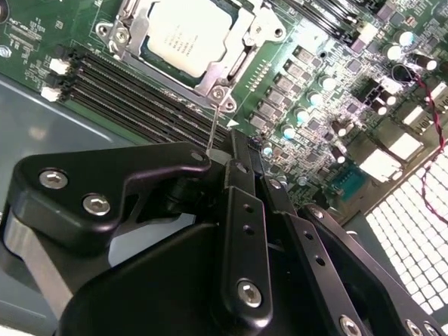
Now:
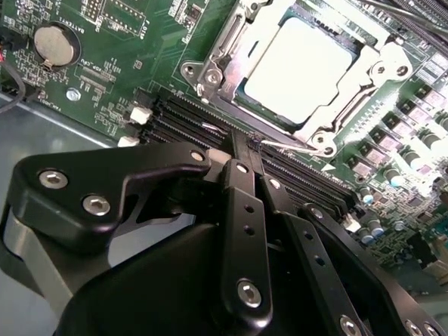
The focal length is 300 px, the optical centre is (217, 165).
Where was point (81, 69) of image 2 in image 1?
[10, 28]
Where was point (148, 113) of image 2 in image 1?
[66, 65]
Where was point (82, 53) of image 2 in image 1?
[10, 13]
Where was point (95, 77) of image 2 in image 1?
[23, 35]
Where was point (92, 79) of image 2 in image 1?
[20, 37]
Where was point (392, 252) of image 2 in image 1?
hidden
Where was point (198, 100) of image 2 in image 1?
[112, 58]
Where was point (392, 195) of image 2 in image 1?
[291, 150]
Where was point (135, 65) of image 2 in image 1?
[57, 25]
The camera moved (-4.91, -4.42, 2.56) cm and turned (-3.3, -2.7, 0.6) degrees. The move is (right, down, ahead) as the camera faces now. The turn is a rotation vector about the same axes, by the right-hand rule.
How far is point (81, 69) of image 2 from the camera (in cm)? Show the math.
Same point in image 1: (10, 28)
Lens distortion: small
With the camera's turn undone = (10, 28) rotated by (3.3, 2.7, -0.6) degrees = (23, 13)
Disparity in x = 23 - 81 = -58 px
Pixels from centre = 23 - 217 = -194 px
Depth = (focal length * move right - pixels from centre * move ahead) / disparity = (300 * (-4.91) - (-194) * 2.56) / (-58) = (-1473 - (-496.64)) / (-58) = -976.36 / (-58) = 16.8 cm
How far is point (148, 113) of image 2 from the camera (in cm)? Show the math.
Same point in image 1: (66, 65)
Lens distortion: small
With the camera's turn undone = (66, 65) rotated by (3.3, 2.7, -0.6) degrees = (79, 49)
Disparity in x = 79 - 148 = -69 px
Pixels from centre = 79 - 217 = -138 px
Depth = (focal length * move right - pixels from centre * move ahead) / disparity = (300 * (-4.91) - (-138) * 2.56) / (-69) = (-1473 - (-353.28)) / (-69) = -1119.72 / (-69) = 16.2 cm
